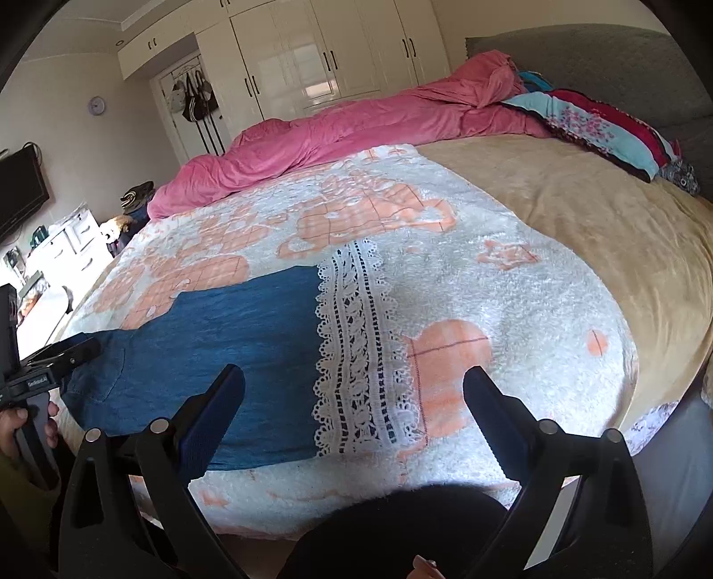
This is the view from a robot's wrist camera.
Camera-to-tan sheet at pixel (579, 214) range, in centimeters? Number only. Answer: 27.4
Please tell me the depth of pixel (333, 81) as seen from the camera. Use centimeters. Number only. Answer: 207.9
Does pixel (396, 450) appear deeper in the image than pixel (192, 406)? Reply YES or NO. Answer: YES
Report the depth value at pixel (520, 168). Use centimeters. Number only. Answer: 44.7
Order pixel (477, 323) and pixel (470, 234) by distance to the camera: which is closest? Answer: pixel (477, 323)
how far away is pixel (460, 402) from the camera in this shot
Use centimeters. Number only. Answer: 15.8
